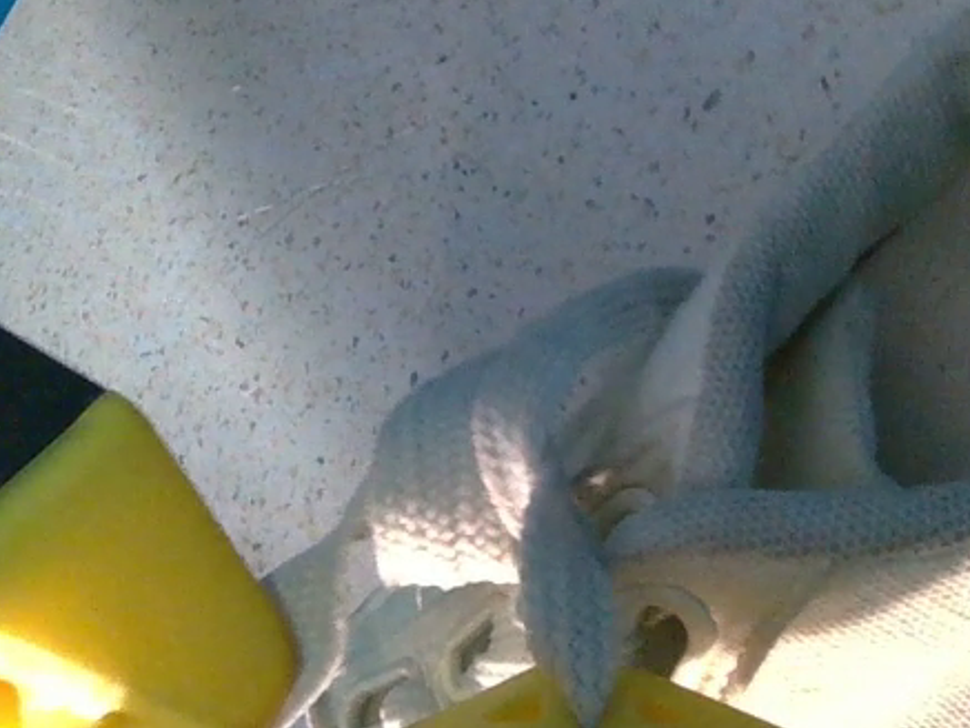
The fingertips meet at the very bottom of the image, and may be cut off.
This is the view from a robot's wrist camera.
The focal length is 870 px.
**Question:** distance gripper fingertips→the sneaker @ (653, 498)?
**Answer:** 24 millimeters from the fingertips.

